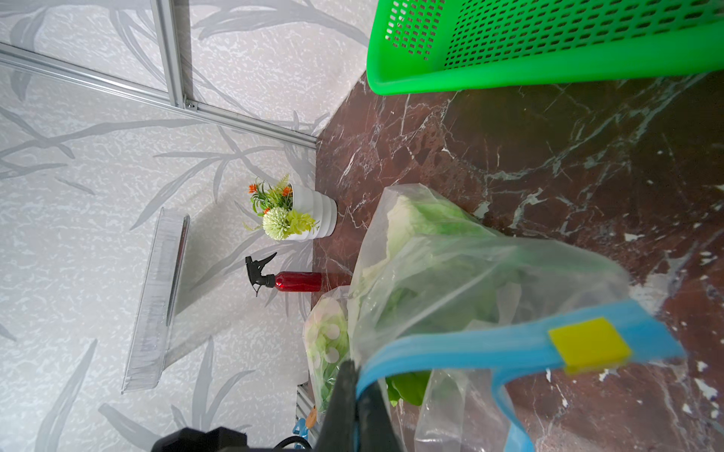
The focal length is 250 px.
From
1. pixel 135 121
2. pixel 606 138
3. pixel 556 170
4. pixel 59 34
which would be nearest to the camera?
pixel 606 138

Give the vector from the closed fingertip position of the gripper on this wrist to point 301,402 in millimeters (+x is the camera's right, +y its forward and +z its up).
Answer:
(-145, 610, -403)

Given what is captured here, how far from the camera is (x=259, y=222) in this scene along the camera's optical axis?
773 millimetres

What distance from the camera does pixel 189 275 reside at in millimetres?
667

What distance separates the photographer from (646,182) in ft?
0.573

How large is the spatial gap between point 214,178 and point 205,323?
0.374 meters

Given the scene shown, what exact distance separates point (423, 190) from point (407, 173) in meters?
0.078

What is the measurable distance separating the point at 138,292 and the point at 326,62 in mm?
682

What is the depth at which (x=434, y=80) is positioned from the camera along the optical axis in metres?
0.227

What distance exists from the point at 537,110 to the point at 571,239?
0.118 meters

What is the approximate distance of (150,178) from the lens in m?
0.661

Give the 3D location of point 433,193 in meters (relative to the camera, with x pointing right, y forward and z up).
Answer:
(0.102, 0.323, 0.041)

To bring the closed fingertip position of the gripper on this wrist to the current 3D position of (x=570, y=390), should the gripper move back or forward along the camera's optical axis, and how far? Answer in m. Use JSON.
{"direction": "forward", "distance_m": 0.103}

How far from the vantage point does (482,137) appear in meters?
0.290

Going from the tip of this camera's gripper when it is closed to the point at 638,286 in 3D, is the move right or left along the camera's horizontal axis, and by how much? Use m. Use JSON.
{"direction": "right", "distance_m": 0.194}

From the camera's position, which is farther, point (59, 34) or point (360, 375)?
point (59, 34)

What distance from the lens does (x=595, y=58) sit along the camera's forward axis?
0.127 m

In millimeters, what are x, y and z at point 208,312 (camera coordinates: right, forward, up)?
(-386, 673, -210)

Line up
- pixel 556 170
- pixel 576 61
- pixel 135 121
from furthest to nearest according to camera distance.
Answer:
pixel 135 121
pixel 556 170
pixel 576 61

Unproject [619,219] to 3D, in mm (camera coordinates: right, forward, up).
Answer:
(194, 185, 6)

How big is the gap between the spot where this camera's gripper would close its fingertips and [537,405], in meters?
0.218

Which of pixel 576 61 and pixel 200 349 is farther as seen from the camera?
pixel 200 349

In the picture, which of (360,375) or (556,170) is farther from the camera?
(556,170)

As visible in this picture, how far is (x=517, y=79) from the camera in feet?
0.532

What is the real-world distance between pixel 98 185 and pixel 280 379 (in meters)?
0.655

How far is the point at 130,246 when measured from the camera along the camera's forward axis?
0.618 metres

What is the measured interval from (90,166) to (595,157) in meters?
0.922
